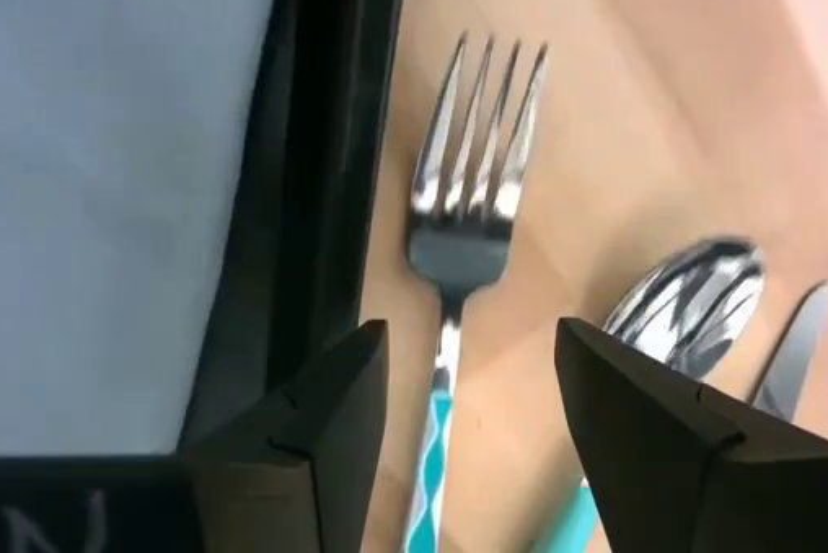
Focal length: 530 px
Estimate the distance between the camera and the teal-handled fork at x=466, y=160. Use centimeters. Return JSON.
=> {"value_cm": 14}
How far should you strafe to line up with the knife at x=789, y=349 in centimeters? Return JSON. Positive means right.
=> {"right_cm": 10}
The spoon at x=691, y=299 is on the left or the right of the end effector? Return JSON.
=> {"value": "right"}
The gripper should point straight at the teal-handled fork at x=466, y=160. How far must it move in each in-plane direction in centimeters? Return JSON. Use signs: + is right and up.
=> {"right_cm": 0, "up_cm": 3}
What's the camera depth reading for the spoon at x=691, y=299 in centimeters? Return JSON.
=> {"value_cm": 15}
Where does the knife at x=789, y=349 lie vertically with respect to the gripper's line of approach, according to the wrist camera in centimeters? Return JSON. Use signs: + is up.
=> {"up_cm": -3}
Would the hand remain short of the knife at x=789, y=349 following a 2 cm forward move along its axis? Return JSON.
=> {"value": true}
